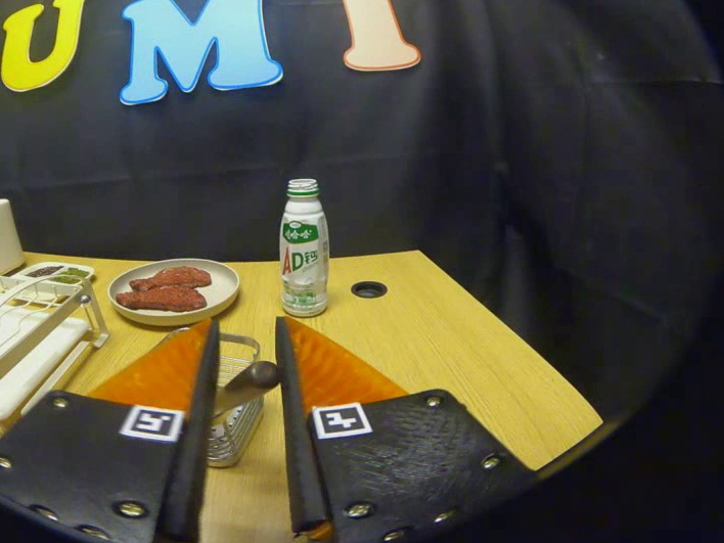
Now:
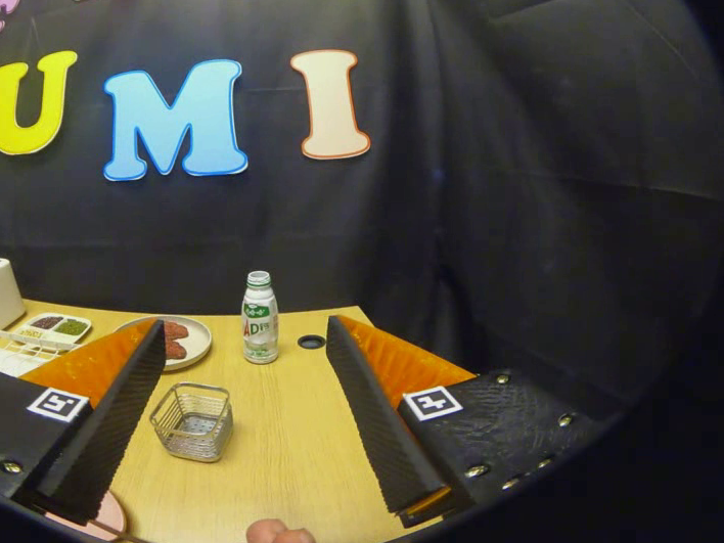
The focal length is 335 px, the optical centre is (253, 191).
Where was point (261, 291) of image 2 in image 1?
[306, 203]
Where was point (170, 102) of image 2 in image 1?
[193, 19]
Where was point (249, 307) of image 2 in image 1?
[290, 227]
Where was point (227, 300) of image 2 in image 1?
[263, 240]
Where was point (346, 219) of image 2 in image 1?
[400, 142]
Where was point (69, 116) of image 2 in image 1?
[83, 44]
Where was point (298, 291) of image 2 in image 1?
[347, 231]
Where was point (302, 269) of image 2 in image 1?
[353, 200]
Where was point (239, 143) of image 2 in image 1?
[272, 53]
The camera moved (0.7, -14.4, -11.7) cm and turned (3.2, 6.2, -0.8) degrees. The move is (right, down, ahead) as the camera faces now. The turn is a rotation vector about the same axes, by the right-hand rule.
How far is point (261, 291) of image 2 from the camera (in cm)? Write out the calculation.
In image 1: (306, 203)
Lens distortion: too large to triangulate
Estimated depth ≈ 50.4 cm
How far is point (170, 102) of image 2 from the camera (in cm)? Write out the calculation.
In image 1: (193, 19)
Lens distortion: too large to triangulate
Estimated depth ≈ 73.3 cm
